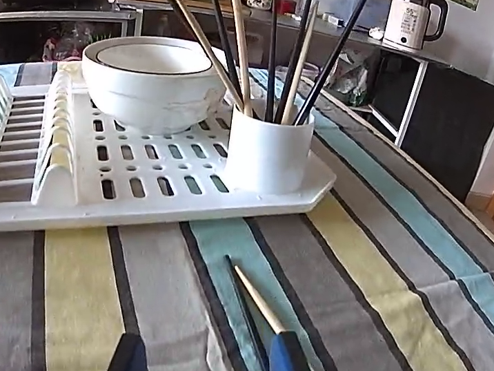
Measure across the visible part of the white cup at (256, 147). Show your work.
Actual size: about 6.4 cm
Endpoints: (229, 143), (307, 155)
Size in the image = sqrt((307 - 229)^2 + (155 - 143)^2) = 79 px
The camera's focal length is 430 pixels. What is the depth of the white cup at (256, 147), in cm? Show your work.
Depth = focal length * actual size / size in the image = 430 * 6.4 / 79 = 34.8 cm
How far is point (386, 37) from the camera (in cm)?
128.4
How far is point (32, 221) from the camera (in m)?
0.264
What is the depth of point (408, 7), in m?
1.169
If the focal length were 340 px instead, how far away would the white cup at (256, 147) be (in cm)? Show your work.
Depth = focal length * actual size / size in the image = 340 * 6.4 / 79 = 27.5 cm
